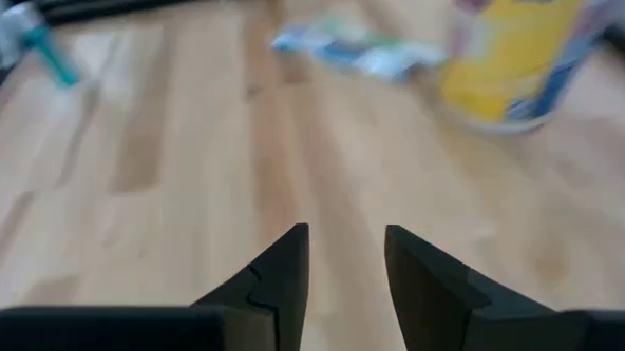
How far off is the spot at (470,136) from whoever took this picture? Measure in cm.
Roughly 31.4 centimeters.
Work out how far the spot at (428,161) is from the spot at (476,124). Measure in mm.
Roughly 59 millimeters.
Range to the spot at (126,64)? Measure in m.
Roughly 0.462 meters.
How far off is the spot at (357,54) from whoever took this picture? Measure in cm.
Roughly 40.9 centimeters.
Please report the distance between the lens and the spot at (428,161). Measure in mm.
Roughly 299 millimeters.
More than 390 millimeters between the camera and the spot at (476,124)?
Nope.
